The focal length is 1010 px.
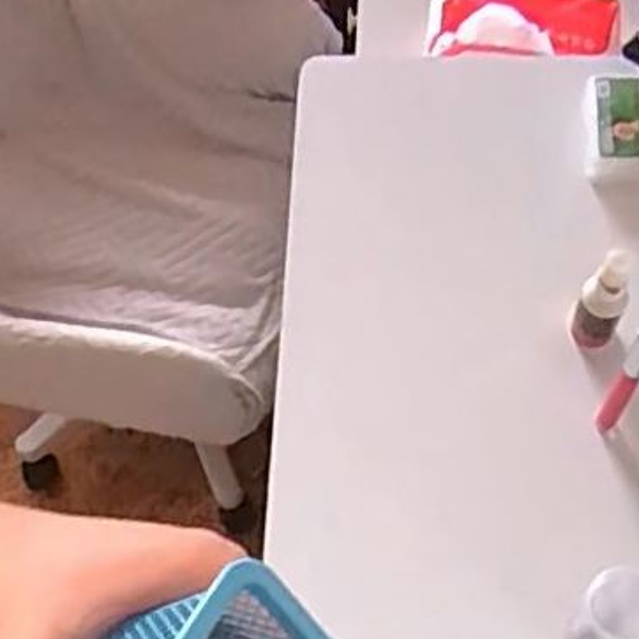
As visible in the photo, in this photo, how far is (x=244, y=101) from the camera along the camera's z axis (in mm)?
1192

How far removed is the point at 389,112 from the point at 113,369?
353mm

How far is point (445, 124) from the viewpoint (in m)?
0.812

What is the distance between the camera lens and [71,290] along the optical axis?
1.114 meters

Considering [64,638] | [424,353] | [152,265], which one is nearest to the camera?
[64,638]

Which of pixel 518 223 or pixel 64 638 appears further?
pixel 518 223

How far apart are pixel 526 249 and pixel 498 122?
4.43 inches

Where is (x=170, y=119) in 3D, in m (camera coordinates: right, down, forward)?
(-0.176, -0.235, 1.219)

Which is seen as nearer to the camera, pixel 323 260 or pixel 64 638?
pixel 64 638

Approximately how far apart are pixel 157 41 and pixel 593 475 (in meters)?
0.752

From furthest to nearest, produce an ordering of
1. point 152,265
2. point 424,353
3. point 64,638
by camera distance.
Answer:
point 152,265
point 424,353
point 64,638

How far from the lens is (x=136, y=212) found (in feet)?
3.744

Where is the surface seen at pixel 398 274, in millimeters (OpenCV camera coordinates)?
(59, -33, 761)

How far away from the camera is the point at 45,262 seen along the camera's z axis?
112.4 centimetres

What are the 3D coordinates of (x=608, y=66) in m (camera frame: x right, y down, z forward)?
(0.224, -0.195, 0.803)

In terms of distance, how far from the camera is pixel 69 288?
3.663 feet

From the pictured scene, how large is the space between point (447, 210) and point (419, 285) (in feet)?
0.215

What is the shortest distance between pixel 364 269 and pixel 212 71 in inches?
20.18

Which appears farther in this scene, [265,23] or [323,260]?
[265,23]

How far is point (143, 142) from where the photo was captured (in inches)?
48.51

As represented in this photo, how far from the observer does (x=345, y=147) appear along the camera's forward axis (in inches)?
31.61

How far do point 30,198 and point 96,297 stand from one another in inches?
5.56

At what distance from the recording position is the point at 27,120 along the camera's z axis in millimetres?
1232
